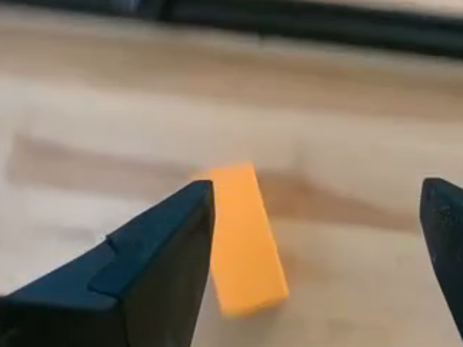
Prompt: How should I move — left/right, up/down — so the gripper aims at the orange block at pixel (247, 240)?
A) right by 2.5 cm, down by 6.0 cm
B) left by 2.5 cm, up by 6.0 cm
C) right by 2.5 cm, up by 6.0 cm
D) left by 2.5 cm, down by 6.0 cm
Response: D

Prompt: would 10 cm of forward travel leave the gripper short of the orange block at pixel (247, 240)
A) Yes
B) No
Response: B

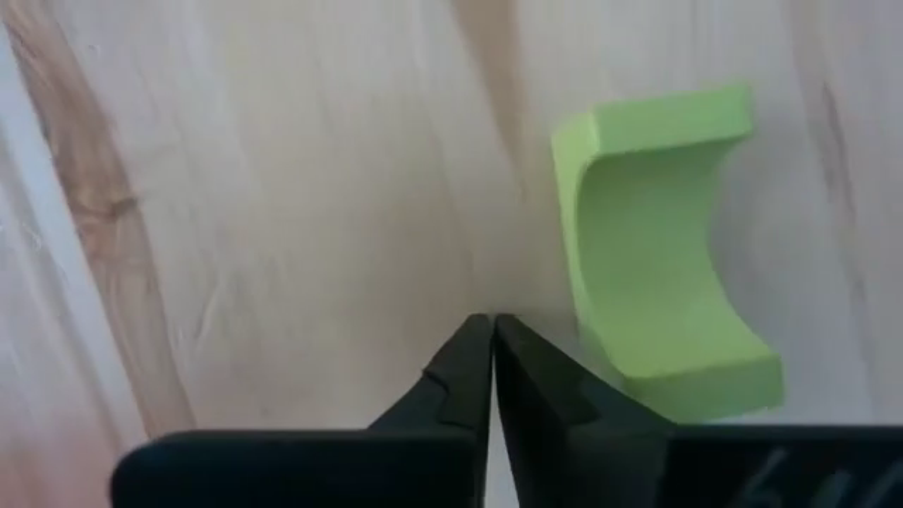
Prompt: How should I move — left/right, up/down — so the gripper aims at the light green arch block at pixel (661, 261)?
A) left by 3.3 cm, down by 2.2 cm
B) left by 3.3 cm, up by 2.2 cm
C) right by 3.3 cm, up by 2.2 cm
D) right by 3.3 cm, down by 2.2 cm
Response: C

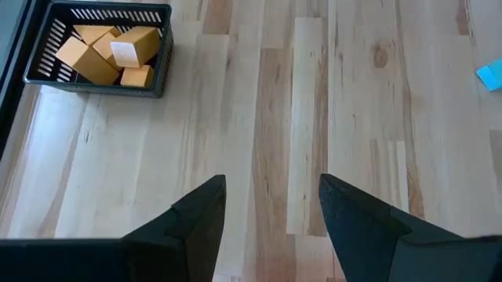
Prompt: How should I move — left/right, up/down — so the gripper aims at the teal block at pixel (489, 76)?
A) left by 26.7 cm, down by 2.9 cm
B) right by 26.7 cm, up by 2.9 cm
C) left by 26.7 cm, up by 2.9 cm
D) right by 26.7 cm, down by 2.9 cm
Response: B

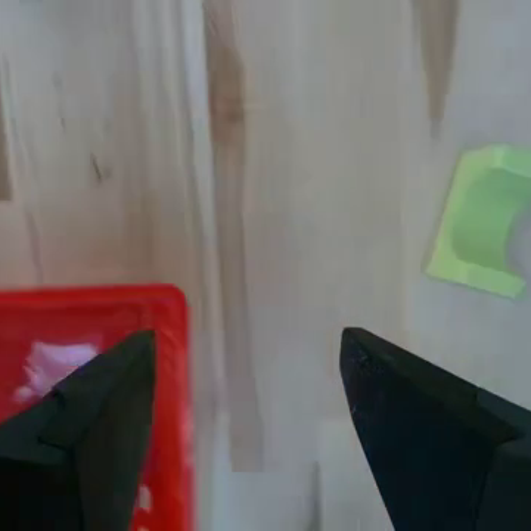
Prompt: How should I move — left/right, up/down — so the gripper aims at the light green block?
A) right by 12.2 cm, up by 0.1 cm
B) left by 12.2 cm, up by 0.1 cm
Response: A

